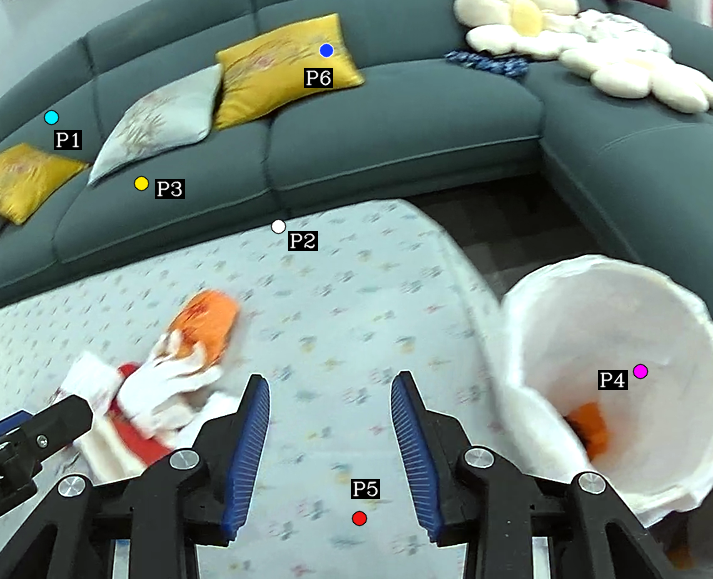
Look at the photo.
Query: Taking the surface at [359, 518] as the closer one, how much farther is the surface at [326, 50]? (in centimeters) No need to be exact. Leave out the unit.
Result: 70
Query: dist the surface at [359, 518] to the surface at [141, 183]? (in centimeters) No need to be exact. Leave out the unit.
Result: 96
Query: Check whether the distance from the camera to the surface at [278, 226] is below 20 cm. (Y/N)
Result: N
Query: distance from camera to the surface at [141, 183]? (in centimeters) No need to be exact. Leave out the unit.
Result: 89
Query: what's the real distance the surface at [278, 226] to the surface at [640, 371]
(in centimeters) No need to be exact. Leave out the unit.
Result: 52
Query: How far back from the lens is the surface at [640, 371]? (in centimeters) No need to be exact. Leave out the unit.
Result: 37
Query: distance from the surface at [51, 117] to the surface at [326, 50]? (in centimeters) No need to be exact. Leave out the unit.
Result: 122
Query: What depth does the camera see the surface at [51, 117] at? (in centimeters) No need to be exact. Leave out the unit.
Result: 115
